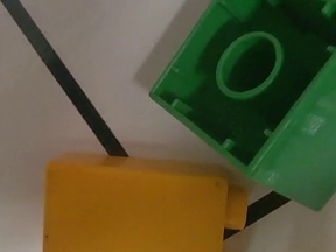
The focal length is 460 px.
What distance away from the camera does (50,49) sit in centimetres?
10.9

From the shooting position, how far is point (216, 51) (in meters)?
0.099

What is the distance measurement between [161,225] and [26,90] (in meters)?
0.047

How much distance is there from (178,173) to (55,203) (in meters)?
0.027

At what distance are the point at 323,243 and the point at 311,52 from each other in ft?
0.143

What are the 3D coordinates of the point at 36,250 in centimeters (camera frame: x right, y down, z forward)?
(-3.4, 3.2, 11.4)

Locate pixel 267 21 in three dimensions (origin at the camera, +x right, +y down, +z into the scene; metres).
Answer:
(0.020, -0.021, 0.100)

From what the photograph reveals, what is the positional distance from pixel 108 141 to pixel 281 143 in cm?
4.5

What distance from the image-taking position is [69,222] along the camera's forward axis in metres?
0.097

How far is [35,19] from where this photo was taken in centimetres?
10.8

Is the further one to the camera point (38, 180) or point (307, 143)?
point (38, 180)

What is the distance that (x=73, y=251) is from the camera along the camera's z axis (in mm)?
98

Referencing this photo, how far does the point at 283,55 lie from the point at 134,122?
3.9cm

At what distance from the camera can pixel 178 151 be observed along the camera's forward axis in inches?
4.30

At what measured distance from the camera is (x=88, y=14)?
10.7cm

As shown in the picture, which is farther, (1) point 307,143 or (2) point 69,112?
(2) point 69,112

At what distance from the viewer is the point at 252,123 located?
0.310 feet

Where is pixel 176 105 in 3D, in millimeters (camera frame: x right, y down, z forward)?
(1, -4, 93)

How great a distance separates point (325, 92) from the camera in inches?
3.11
